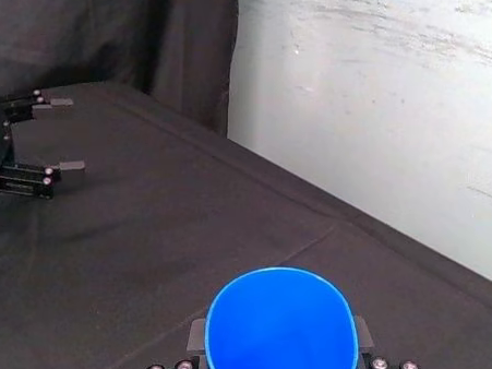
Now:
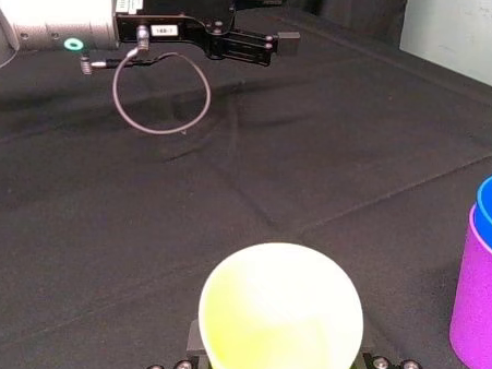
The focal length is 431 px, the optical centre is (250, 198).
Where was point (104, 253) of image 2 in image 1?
out of view
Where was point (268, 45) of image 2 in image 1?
[47, 180]
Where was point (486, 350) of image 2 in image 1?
out of view
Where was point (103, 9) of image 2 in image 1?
out of view
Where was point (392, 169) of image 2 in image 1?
[192, 287]
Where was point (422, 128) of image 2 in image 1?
[228, 231]
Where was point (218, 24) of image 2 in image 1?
out of view
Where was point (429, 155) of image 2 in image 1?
[230, 265]
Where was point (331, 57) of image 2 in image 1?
[151, 146]
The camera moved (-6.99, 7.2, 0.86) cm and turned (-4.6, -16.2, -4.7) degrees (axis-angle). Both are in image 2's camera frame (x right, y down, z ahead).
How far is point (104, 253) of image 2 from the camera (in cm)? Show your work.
Same point in image 1: out of view, so can't triangulate
Depth ~ 30.1 cm
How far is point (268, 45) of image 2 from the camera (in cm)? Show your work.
Same point in image 1: (47, 180)
Lens distortion: small
With the camera's turn undone = (47, 180) rotated by (4.6, 16.2, 4.7) degrees = (184, 137)
Parallax in y = 137 - 45 = 92 px
Pixels from centre = 137 - 198 = -61 px
Depth = (focal length * move down - pixels from centre * move ahead) / parallax = (431 * 7.2 - (-61) * 0.86) / 92 = (3103.2 - (-52.46)) / 92 = 3155.66 / 92 = 34.3 cm
